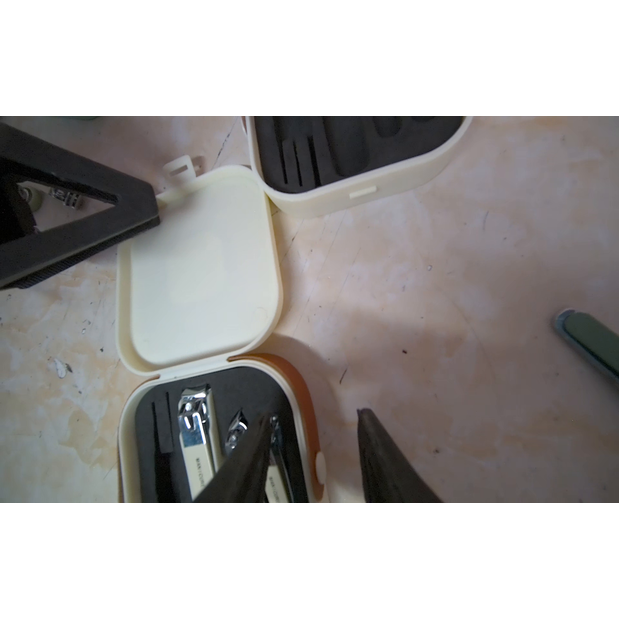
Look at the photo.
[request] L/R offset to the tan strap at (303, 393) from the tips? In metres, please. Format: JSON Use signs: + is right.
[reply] {"right_m": -0.004}
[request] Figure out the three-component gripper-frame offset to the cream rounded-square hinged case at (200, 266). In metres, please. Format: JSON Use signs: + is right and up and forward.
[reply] {"right_m": -0.069, "up_m": 0.049, "forward_m": 0.068}
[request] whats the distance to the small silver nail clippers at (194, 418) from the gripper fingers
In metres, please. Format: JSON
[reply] {"estimate_m": 0.066}
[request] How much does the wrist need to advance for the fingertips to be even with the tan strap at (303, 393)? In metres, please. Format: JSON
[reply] {"estimate_m": 0.019}
